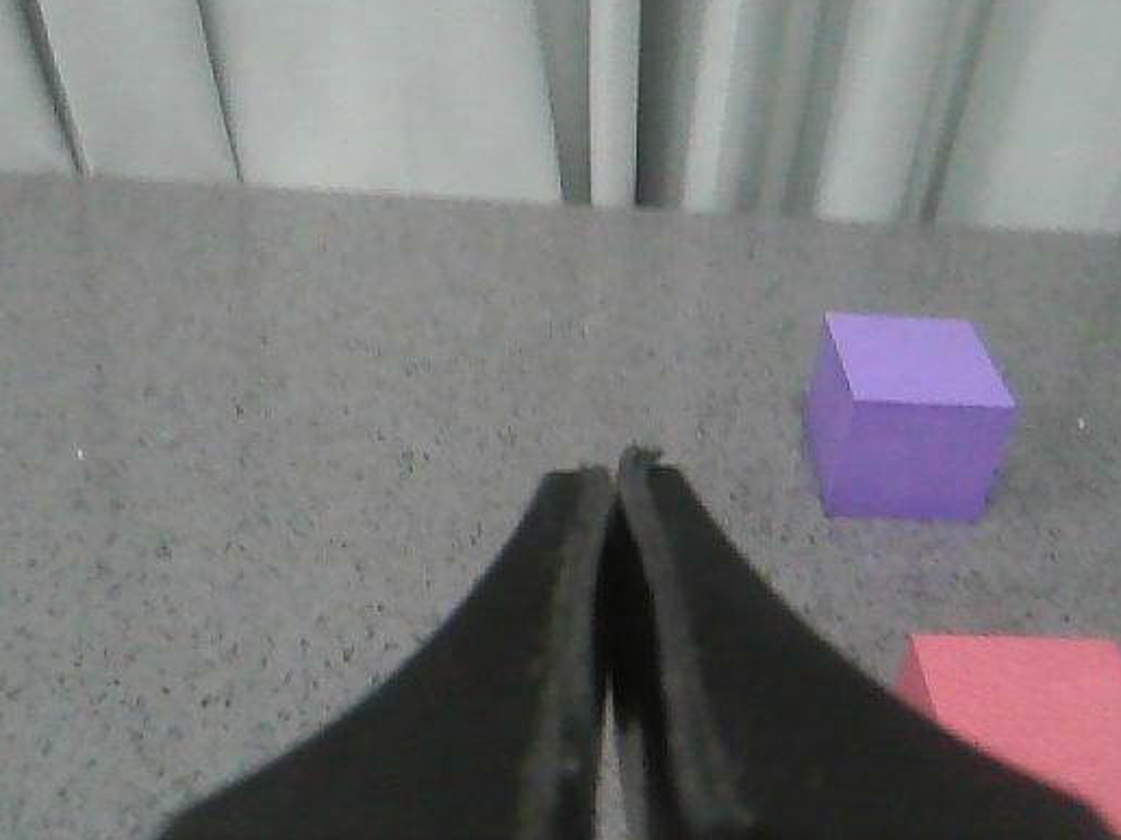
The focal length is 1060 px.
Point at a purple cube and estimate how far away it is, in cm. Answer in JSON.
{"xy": [909, 404], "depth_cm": 39.4}
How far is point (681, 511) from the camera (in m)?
0.106
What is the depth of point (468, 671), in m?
0.075
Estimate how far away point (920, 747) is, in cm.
6.5
